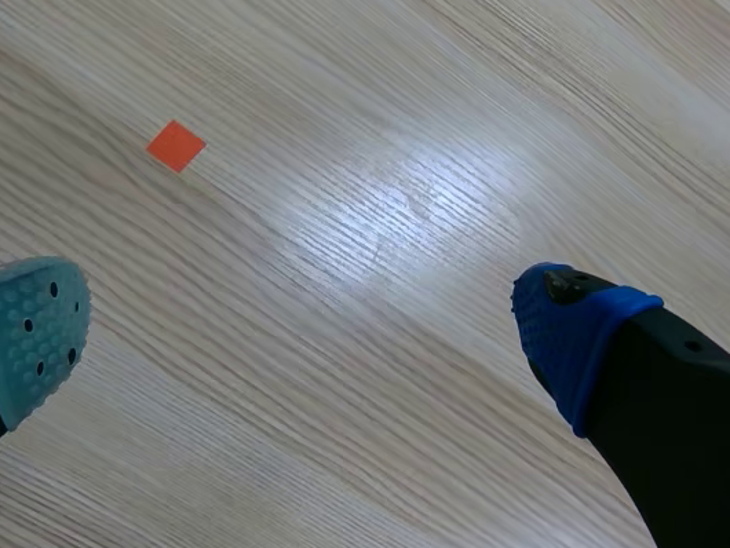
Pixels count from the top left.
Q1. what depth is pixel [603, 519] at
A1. That's 283 mm.

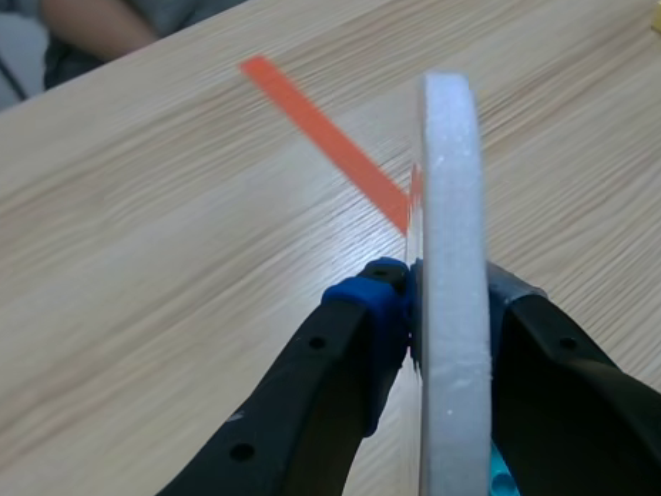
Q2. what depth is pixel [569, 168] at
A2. That's 332 mm.

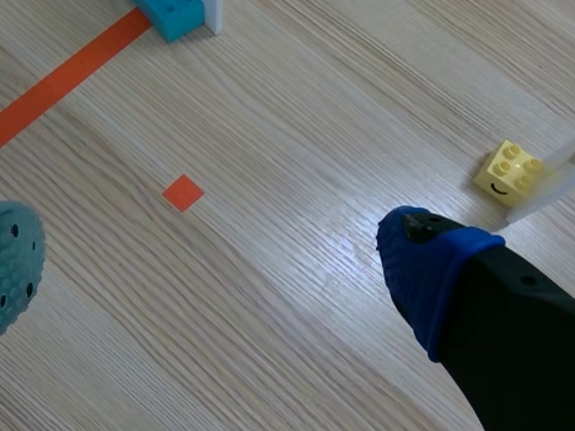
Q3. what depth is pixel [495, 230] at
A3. That's 349 mm.

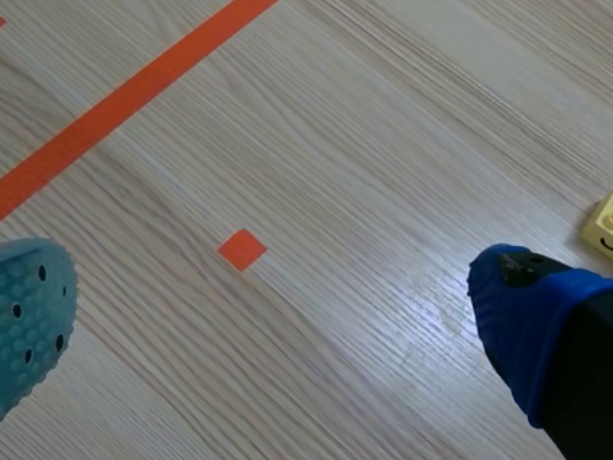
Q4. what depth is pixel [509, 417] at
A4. That's 298 mm.

